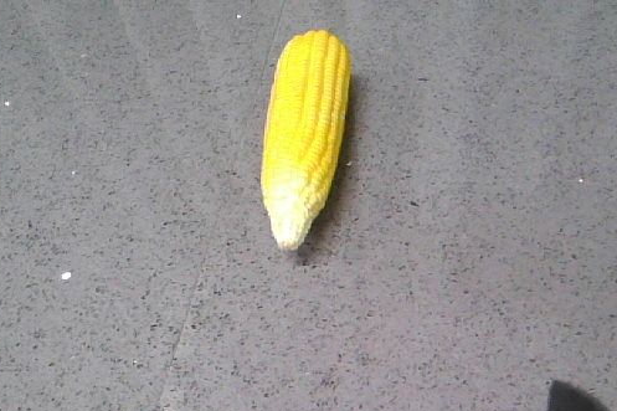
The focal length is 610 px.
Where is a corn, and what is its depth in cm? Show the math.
Pixel: (306, 135)
Edge pixels: (264, 132), (341, 146)
Span in the image = √((341 − 264)² + (146 − 132)²) = 78 px
Physical span ≈ 4.8 cm
Distance from the camera = focal length × physical span / span in the image = 610 × 4.8 / 78 = 37.5 cm
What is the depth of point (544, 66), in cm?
46.2
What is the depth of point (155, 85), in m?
0.47
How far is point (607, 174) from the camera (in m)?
0.39
